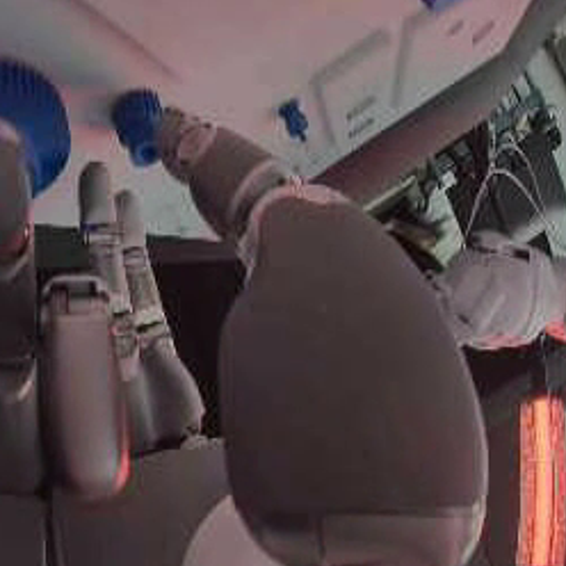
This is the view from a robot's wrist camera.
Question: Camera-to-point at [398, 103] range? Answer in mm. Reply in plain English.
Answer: Close to 259 millimetres.

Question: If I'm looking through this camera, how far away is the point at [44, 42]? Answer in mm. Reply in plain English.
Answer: It's roughly 62 millimetres from the lens.

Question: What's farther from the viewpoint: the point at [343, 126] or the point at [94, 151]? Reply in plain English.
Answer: Probably the point at [343, 126].

